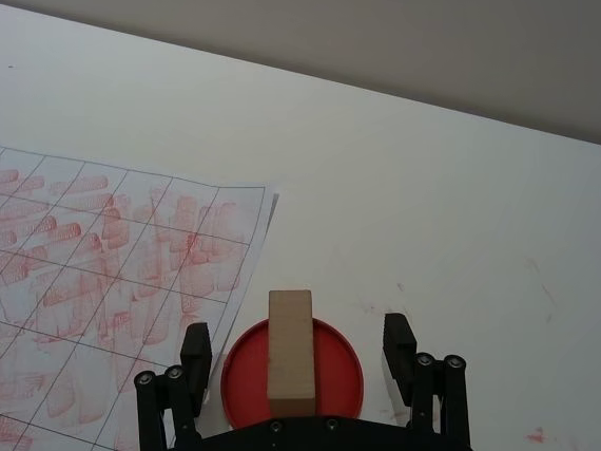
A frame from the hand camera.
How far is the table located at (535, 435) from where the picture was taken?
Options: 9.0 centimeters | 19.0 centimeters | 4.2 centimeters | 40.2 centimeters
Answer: 19.0 centimeters
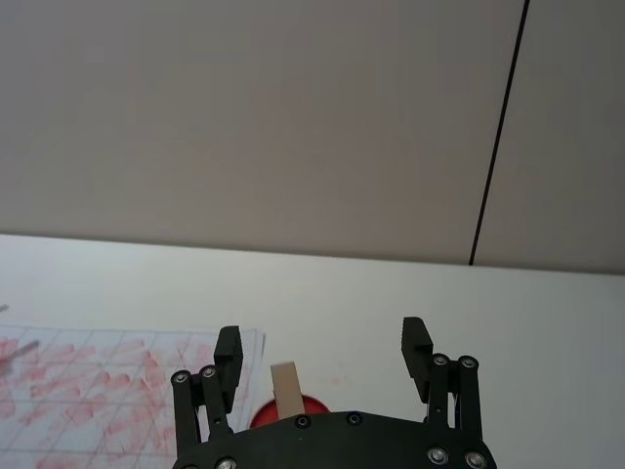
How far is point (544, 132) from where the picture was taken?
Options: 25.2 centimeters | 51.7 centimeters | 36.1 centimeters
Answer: 36.1 centimeters
